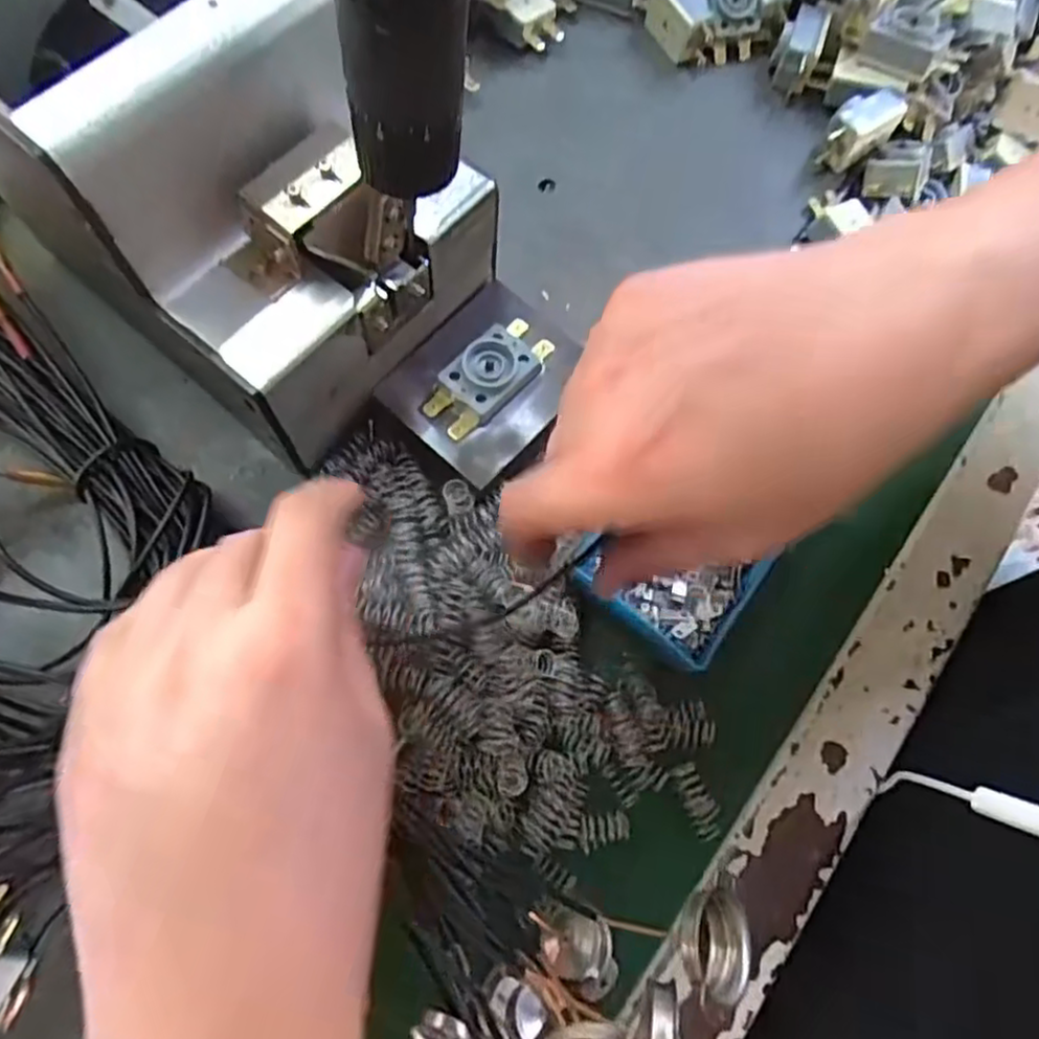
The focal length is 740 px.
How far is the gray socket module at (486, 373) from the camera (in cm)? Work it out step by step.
Edges: (428, 419), (528, 324)
True size ≈ 5.8 cm
Size in pixels = √((528 − 428)² + (419 − 324)²) = 138 px
Depth = focal length × true size / size in pixels = 740 × 5.8 / 138 = 31.1 cm
